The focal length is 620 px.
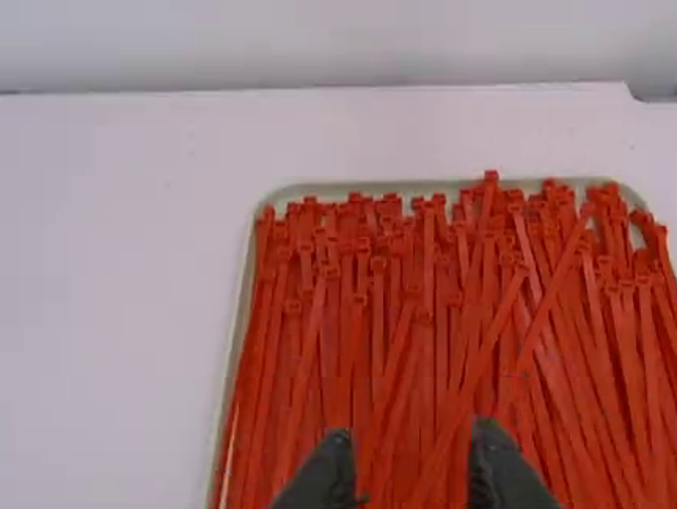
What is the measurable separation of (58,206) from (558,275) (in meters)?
0.337

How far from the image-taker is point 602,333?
322mm

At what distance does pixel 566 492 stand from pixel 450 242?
0.308m

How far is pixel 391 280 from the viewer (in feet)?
1.165

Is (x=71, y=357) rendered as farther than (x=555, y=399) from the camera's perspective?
Yes

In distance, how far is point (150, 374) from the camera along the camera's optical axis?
352 millimetres

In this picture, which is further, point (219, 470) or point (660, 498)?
point (219, 470)

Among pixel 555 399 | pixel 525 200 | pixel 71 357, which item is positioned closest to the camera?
pixel 555 399

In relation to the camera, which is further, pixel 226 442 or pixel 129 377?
pixel 129 377

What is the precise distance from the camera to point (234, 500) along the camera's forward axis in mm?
291

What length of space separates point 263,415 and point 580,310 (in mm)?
181

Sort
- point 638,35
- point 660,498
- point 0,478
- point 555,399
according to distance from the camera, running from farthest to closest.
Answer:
point 638,35 → point 0,478 → point 555,399 → point 660,498

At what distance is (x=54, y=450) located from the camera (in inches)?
12.91

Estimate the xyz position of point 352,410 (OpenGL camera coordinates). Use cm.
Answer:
(0.8, -7.9, -31.4)

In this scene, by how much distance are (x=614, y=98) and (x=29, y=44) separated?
490 millimetres

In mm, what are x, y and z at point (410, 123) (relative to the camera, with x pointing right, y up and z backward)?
(58, 104, -482)

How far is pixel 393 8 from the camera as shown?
19.24 inches

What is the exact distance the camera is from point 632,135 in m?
0.455

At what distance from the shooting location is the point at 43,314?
0.385m

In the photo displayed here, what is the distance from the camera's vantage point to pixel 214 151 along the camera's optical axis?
1.552 ft

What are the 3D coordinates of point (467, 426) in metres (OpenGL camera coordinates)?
(0.064, -0.084, -0.298)

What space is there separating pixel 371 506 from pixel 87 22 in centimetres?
43.7
